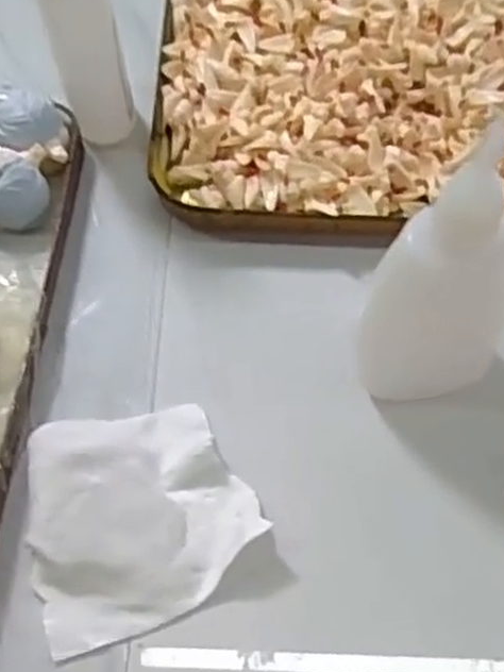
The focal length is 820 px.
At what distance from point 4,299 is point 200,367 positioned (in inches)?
2.74

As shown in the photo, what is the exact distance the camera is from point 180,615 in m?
0.22

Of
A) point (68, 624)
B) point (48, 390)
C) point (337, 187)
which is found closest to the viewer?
point (68, 624)

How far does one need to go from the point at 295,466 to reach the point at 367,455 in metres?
0.02

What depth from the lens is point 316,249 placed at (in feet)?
0.94

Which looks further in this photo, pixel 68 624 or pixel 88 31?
pixel 88 31

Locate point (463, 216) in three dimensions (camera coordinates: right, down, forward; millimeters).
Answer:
(51, -28, 205)

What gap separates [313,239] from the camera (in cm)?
28.9

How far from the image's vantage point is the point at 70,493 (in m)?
0.23

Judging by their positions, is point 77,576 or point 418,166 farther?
point 418,166

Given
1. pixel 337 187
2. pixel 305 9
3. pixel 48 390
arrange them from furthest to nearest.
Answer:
pixel 305 9
pixel 337 187
pixel 48 390

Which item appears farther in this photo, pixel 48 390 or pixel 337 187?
pixel 337 187

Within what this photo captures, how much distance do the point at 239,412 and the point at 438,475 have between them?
0.214ft

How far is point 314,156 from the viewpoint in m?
0.30

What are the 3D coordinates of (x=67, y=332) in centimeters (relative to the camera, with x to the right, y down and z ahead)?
(-6.2, 0.0, 27.8)

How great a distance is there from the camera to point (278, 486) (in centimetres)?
24.6

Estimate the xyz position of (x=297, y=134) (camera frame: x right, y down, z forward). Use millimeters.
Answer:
(16, -69, 302)

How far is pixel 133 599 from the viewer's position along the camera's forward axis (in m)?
0.22

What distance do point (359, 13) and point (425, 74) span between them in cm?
3.5

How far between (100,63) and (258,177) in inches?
2.53

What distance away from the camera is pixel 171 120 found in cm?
31.4

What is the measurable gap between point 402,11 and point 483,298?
14.6 centimetres

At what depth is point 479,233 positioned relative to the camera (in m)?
0.21
